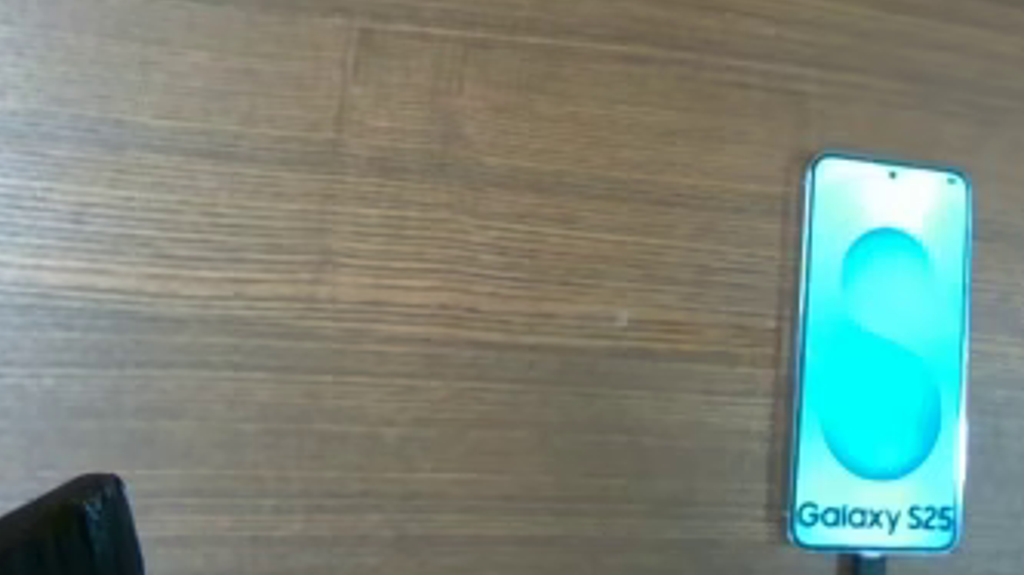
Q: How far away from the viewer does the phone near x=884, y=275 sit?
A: About 38.0 centimetres.
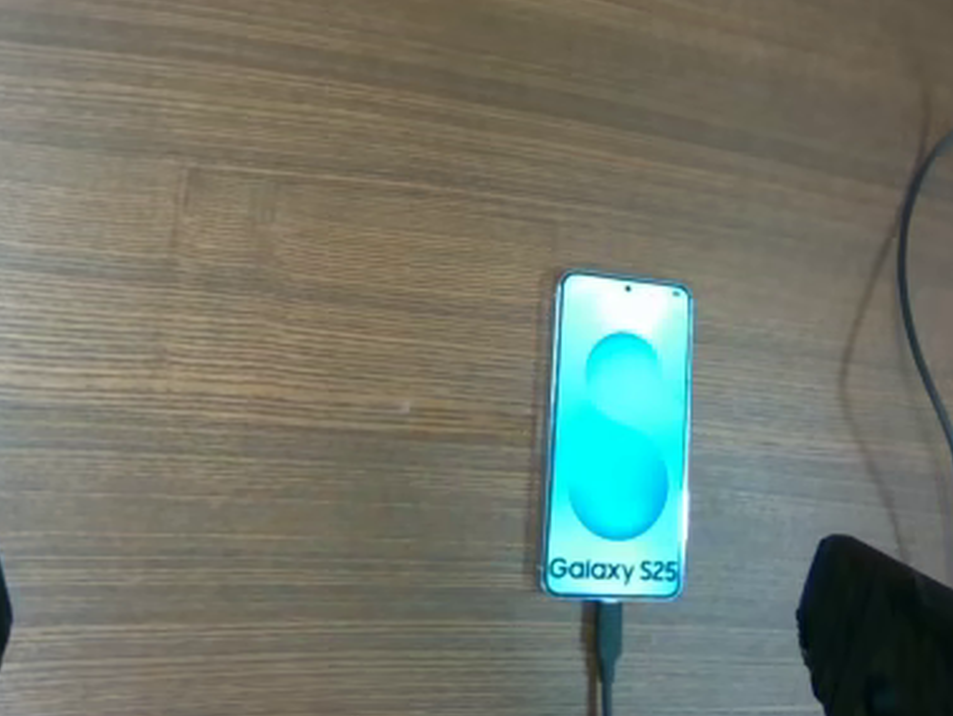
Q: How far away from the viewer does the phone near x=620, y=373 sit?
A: About 38.0 centimetres.
